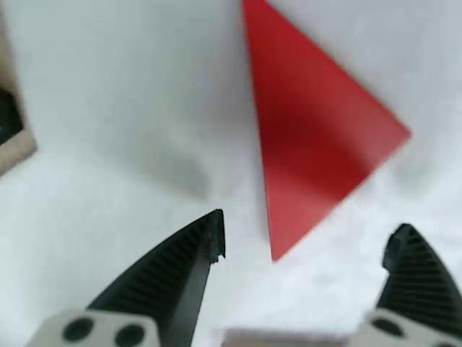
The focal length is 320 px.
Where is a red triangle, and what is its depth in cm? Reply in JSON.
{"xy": [310, 144], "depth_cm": 12.2}
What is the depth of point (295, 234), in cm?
13.8
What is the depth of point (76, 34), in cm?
10.8
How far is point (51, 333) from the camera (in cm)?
7.0
